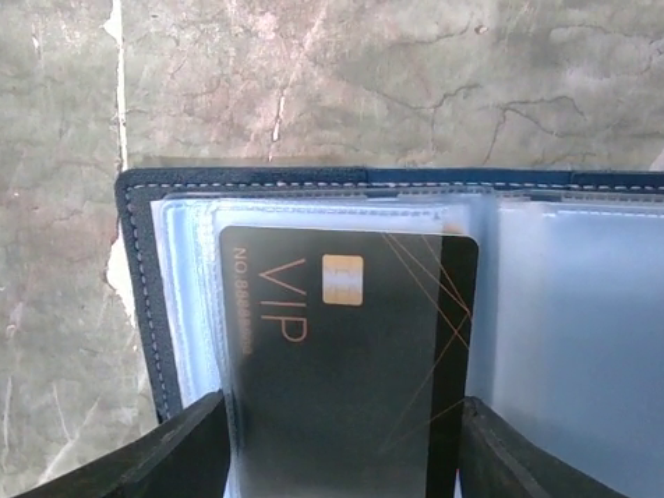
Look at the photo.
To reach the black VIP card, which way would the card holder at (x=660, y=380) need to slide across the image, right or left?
left

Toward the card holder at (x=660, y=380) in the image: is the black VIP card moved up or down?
down

